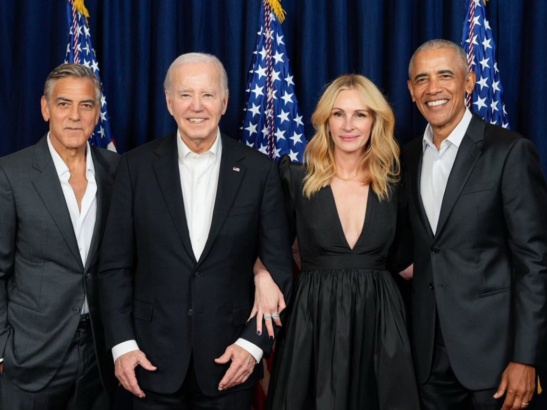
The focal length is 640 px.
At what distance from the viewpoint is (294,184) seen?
2.69 meters

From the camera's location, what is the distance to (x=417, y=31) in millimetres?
3540

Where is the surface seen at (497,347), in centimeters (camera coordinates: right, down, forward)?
(82, 52, 238)

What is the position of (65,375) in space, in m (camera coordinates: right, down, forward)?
(-0.81, 0.66, 2.50)

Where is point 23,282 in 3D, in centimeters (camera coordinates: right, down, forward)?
(-97, 30, 248)

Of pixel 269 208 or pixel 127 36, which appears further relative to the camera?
pixel 127 36

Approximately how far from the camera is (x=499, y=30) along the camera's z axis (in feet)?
11.1

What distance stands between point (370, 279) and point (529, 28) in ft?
5.73

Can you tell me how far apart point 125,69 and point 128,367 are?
1.92m

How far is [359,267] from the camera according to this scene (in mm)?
2533

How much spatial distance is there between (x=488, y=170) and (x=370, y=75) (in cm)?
123

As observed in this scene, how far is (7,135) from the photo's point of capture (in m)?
3.62

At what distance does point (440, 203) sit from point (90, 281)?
1.40m

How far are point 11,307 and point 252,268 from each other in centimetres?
95

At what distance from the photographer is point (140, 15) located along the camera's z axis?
359 centimetres

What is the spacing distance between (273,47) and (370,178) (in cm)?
117

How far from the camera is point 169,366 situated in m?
2.33

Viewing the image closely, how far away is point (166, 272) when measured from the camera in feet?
7.72

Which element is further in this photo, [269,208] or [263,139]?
[263,139]

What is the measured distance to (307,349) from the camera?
8.10 ft

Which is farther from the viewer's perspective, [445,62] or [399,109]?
[399,109]
